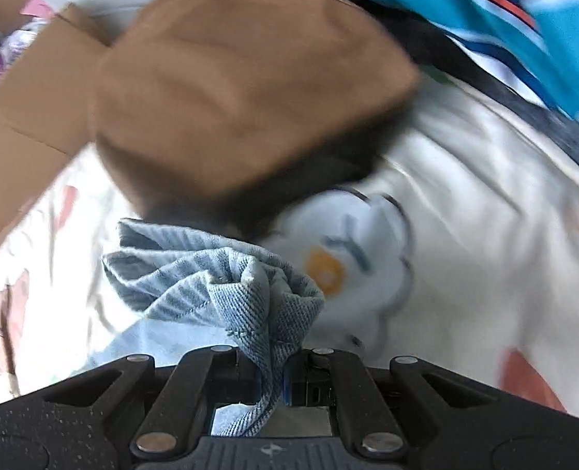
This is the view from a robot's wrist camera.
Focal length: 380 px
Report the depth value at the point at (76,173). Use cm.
56.4
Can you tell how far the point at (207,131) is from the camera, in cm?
30.3
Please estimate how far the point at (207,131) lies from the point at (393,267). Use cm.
18.0
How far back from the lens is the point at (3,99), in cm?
45.5
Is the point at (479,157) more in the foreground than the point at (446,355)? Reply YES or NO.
NO
